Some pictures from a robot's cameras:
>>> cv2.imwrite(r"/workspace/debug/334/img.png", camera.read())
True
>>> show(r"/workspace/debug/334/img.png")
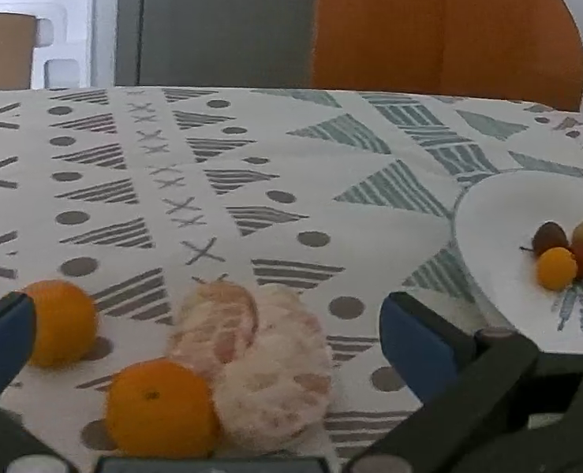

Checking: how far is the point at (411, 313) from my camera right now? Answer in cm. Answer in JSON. {"result_cm": 13.2}
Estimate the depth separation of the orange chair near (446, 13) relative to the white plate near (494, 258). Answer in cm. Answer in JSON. {"result_cm": 47.6}
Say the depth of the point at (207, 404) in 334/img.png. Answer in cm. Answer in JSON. {"result_cm": 20.0}
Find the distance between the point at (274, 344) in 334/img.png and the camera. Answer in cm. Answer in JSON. {"result_cm": 23.6}
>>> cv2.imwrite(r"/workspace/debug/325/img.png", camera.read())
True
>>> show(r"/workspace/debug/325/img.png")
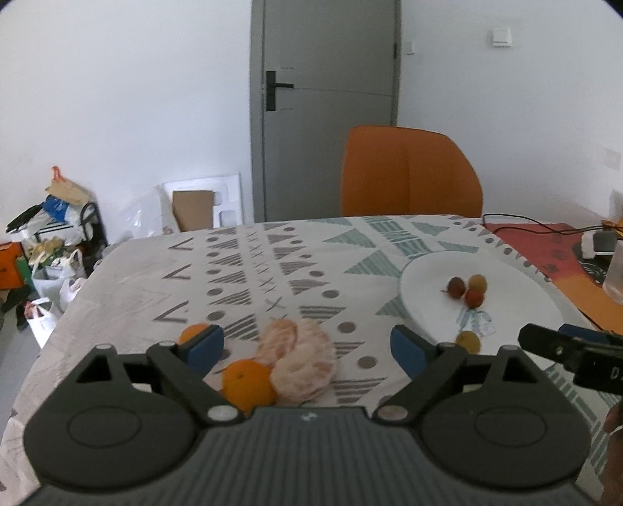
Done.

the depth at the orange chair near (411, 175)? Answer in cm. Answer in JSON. {"result_cm": 78.4}
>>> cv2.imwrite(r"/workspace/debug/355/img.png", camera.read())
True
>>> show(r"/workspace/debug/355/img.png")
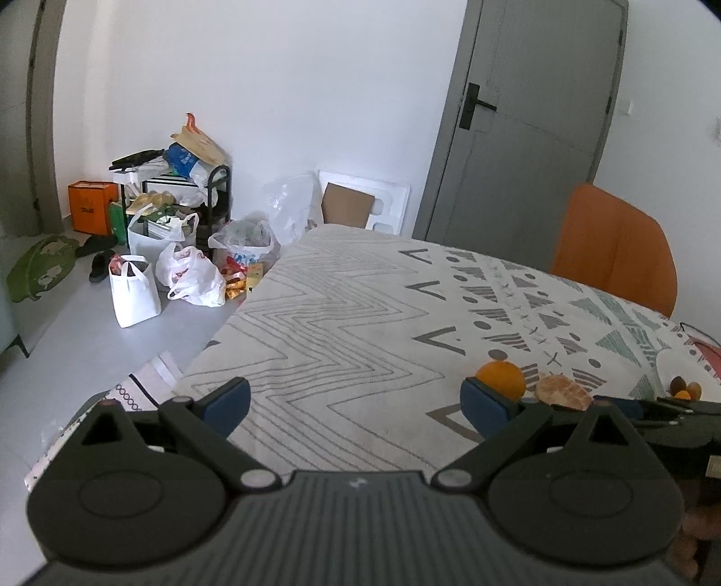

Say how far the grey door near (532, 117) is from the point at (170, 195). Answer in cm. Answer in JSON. {"result_cm": 185.7}
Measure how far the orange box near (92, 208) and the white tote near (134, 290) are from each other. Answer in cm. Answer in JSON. {"result_cm": 111.1}
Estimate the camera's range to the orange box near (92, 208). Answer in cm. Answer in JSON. {"result_cm": 155.3}
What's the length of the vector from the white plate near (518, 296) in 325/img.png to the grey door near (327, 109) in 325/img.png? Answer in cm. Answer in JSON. {"result_cm": 149.8}
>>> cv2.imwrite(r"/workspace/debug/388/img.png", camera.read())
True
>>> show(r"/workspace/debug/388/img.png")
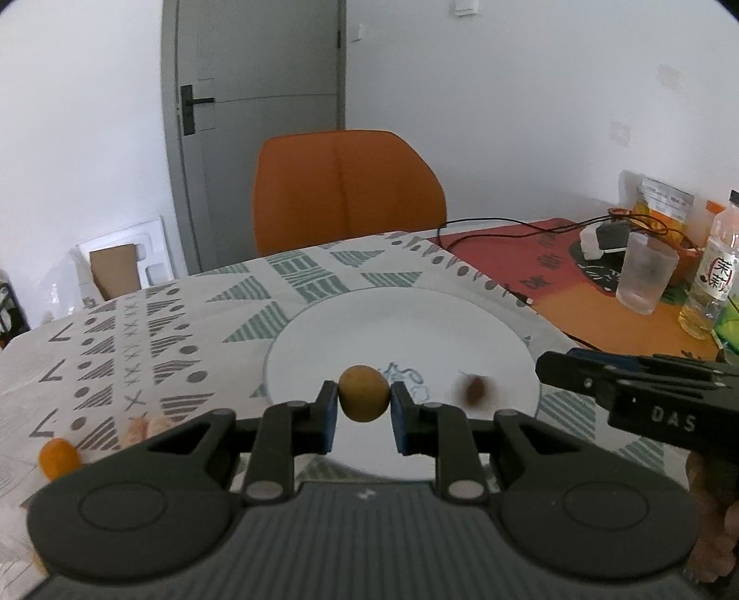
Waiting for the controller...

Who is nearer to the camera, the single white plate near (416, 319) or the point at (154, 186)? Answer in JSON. {"result": "single white plate near (416, 319)"}
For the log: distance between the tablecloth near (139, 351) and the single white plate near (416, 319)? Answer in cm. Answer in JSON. {"result_cm": 28.1}
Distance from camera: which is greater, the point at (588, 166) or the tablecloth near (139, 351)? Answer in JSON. {"result": "point at (588, 166)"}
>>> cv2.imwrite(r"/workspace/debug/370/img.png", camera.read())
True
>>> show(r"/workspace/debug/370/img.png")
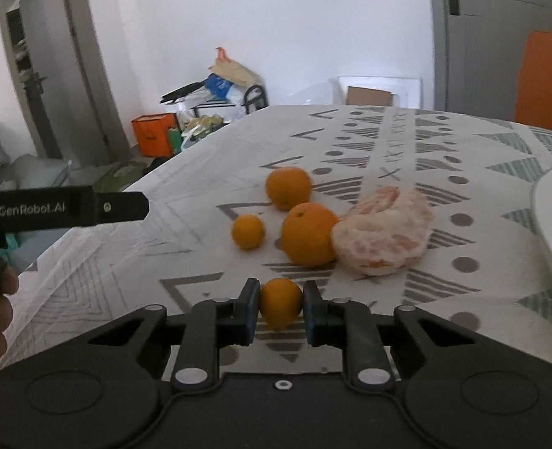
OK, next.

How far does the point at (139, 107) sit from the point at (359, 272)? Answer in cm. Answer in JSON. {"result_cm": 269.4}
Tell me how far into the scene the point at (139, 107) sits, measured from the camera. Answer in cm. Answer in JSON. {"result_cm": 235.9}
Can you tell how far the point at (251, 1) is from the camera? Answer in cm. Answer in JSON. {"result_cm": 145.2}
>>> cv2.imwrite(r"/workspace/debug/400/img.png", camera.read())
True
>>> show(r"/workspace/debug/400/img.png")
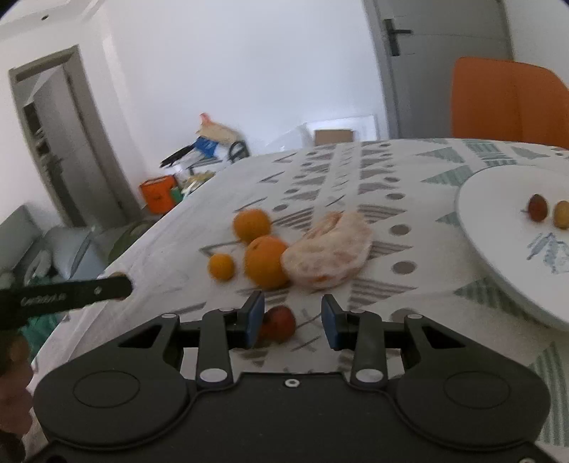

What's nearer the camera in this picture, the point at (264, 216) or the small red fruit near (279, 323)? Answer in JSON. {"result": "small red fruit near (279, 323)"}
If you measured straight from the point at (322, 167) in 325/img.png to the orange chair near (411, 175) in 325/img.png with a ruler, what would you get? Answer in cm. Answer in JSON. {"result_cm": 93.5}
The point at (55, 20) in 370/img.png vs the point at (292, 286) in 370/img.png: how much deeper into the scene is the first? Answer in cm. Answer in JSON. {"result_cm": 155.3}
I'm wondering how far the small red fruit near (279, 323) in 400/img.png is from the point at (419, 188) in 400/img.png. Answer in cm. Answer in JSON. {"result_cm": 20.9}
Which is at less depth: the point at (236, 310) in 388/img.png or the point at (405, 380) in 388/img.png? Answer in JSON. {"result": "point at (405, 380) in 388/img.png"}
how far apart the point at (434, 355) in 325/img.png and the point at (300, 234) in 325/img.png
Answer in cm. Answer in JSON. {"result_cm": 37.1}
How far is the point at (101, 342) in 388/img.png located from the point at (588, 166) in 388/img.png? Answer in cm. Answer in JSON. {"result_cm": 98.2}
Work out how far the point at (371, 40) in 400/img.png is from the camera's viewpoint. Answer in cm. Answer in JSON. {"result_cm": 115.8}
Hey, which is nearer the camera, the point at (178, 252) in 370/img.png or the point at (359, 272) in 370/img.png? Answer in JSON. {"result": "point at (359, 272) in 370/img.png"}
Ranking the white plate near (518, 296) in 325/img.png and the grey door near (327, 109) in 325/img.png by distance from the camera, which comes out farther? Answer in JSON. {"result": "grey door"}
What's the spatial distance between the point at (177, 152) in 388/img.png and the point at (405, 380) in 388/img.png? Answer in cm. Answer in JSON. {"result_cm": 148.7}
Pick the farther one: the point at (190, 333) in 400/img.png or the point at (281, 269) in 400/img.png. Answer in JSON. {"result": "point at (281, 269) in 400/img.png"}
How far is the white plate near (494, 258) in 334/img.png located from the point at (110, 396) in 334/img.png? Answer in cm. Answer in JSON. {"result_cm": 21.8}
